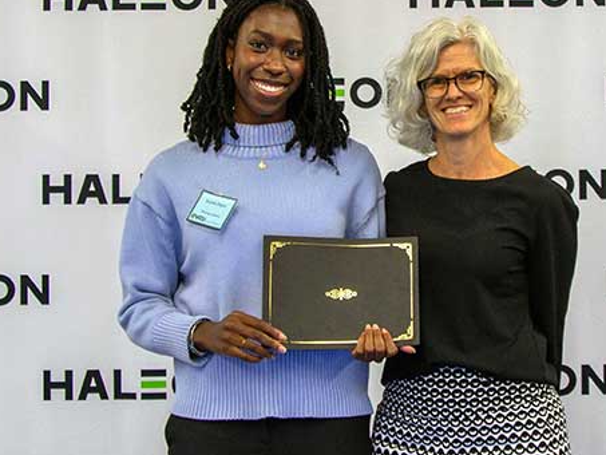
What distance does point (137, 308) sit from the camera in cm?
204

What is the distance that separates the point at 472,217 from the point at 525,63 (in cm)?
110

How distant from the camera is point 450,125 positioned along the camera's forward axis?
2.17 metres

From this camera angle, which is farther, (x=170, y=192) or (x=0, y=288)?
(x=0, y=288)

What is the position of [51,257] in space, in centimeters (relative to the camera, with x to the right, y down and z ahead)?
(-71, 9, 316)

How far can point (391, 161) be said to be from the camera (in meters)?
3.14

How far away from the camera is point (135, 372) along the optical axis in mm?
3136

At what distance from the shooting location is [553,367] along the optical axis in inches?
84.9

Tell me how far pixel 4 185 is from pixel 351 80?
40.1 inches

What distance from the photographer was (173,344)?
198 cm

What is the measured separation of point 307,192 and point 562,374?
1359 mm

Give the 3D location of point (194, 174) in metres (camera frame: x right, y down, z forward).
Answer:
(-0.20, -0.10, 2.08)

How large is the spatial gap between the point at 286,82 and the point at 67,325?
134 cm

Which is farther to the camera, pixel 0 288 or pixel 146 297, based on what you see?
pixel 0 288

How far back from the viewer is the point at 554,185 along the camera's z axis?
2192mm

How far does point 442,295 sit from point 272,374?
14.5 inches

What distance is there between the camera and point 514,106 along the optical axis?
2.25 m

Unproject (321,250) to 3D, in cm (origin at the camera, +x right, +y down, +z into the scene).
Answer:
(3, 4, 199)

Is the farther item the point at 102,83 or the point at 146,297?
the point at 102,83

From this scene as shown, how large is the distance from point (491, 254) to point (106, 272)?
4.64 ft

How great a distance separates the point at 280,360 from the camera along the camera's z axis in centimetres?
201
